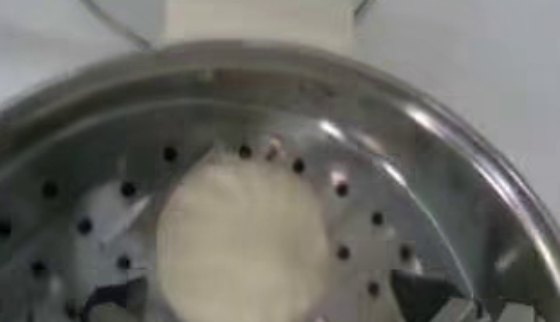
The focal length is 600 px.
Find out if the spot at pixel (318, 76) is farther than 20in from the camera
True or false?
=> False.
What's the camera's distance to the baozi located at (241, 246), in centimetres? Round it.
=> Approximately 27cm.
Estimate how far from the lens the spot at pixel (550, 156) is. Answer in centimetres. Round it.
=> Approximately 49cm.
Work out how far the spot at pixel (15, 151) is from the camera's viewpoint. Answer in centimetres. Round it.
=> Approximately 23cm.
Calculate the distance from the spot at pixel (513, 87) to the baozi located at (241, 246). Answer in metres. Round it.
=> Approximately 0.32m.
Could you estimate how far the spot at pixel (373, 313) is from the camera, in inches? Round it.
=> Approximately 11in.
